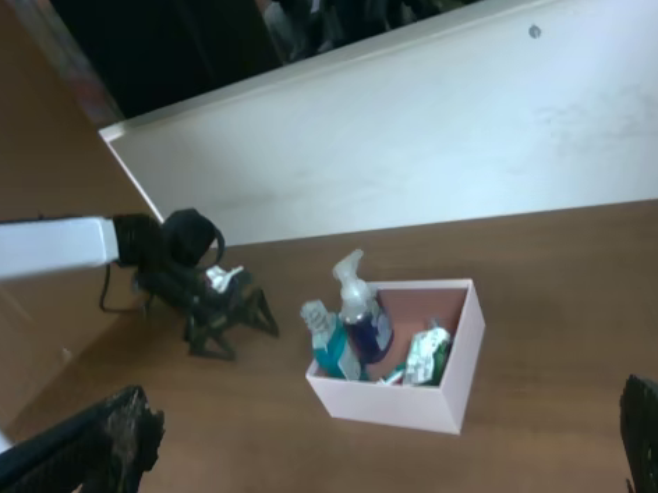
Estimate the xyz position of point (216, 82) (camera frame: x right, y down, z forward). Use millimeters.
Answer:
(-264, -391, 1101)

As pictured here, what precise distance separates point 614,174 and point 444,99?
1.091 feet

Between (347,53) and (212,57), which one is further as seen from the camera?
(212,57)

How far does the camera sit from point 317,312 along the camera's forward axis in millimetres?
581

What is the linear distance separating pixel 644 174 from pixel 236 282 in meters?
0.715

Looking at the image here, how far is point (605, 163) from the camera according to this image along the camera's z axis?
756mm

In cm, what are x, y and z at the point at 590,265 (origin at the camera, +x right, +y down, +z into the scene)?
(41.9, 3.0, 68.9)

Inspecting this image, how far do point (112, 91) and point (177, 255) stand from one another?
0.819 meters

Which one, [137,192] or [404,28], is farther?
[137,192]

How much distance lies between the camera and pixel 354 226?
1078 mm

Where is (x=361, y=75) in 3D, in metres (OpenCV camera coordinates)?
(0.063, -0.322, 0.847)

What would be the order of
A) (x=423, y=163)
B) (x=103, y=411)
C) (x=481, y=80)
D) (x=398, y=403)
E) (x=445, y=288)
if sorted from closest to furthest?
(x=103, y=411) < (x=398, y=403) < (x=445, y=288) < (x=481, y=80) < (x=423, y=163)

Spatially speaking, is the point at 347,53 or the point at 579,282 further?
the point at 347,53

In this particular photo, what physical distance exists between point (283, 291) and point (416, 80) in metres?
0.508

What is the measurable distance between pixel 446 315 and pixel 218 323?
1.111ft

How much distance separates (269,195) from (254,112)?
0.213m

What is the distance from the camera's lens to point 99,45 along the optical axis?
118.3cm

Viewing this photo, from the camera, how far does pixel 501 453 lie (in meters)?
0.507

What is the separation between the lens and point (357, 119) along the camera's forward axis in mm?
902

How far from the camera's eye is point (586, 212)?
80.0cm

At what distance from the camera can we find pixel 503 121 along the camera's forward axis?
786 mm

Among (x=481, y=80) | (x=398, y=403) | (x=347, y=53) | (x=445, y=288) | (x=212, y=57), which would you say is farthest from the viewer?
(x=212, y=57)

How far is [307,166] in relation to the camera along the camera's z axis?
1.026 m
